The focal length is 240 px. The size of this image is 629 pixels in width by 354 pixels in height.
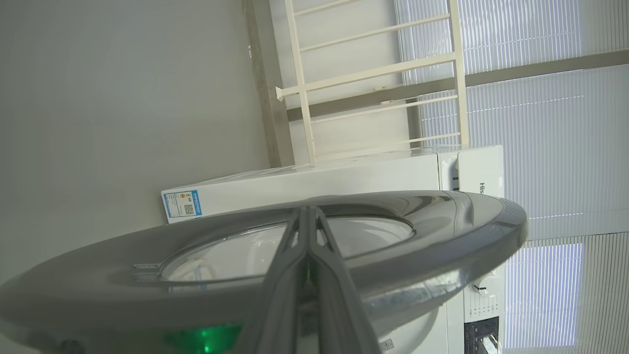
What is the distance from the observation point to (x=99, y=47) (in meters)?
0.509

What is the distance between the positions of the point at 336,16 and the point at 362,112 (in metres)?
0.480

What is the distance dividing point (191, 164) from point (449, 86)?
1197mm

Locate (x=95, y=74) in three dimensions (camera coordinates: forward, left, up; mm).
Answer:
(498, 468, 209)

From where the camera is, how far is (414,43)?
1.150 metres

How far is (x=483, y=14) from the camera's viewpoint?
112.1cm

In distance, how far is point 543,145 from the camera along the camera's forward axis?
116.9 cm

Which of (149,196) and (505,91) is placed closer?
(149,196)

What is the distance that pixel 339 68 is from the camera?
1.223 meters

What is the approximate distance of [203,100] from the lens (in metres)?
0.810

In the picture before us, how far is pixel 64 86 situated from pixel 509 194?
1.718m

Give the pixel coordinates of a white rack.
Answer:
(373, 73)

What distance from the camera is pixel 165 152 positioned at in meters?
0.654

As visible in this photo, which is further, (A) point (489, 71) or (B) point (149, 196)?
(A) point (489, 71)

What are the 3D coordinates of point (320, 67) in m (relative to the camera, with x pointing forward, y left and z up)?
(1.227, -0.039, 0.529)

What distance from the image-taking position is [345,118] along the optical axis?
4.233 feet

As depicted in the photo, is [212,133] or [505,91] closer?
[212,133]

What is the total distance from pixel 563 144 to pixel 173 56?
1743 mm
